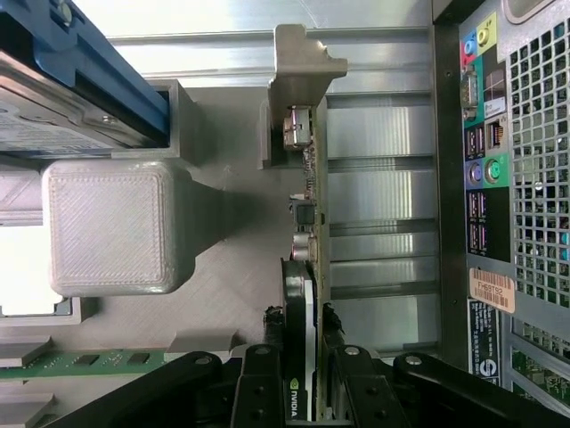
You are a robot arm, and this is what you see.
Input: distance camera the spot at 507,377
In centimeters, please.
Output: 20.4 centimeters.
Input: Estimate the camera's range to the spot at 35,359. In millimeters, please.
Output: 196 millimeters.
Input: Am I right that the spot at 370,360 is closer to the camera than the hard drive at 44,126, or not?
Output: Yes.
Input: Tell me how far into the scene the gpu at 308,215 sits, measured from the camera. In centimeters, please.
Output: 14.5 centimeters.
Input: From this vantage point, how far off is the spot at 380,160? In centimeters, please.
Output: 21.9 centimeters.
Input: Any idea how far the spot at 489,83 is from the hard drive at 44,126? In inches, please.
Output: 8.0 inches.
